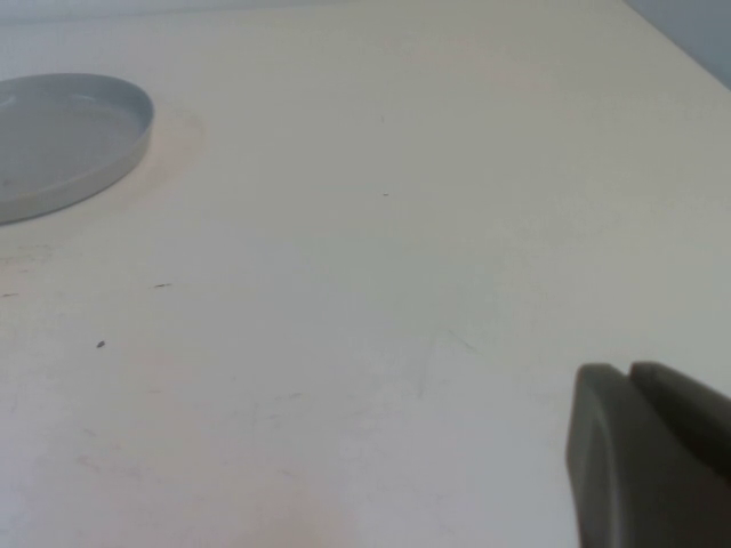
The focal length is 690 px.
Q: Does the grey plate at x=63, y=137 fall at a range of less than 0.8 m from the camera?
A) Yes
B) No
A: A
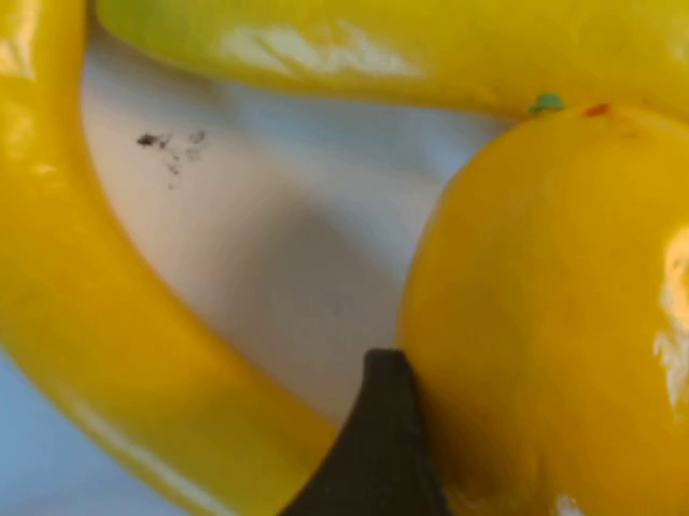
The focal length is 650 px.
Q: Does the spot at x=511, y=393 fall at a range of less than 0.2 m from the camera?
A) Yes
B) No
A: A
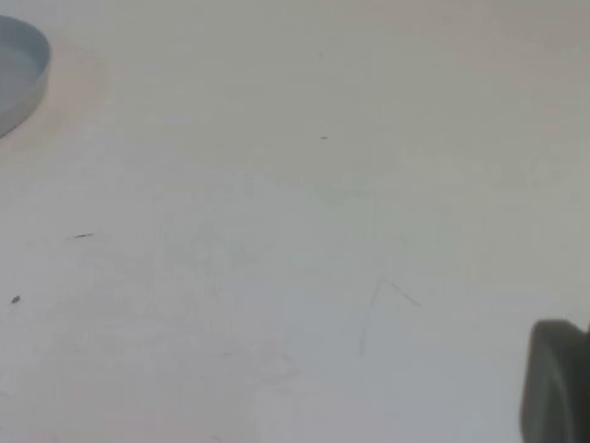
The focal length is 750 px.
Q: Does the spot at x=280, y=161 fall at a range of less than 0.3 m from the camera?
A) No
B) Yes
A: A
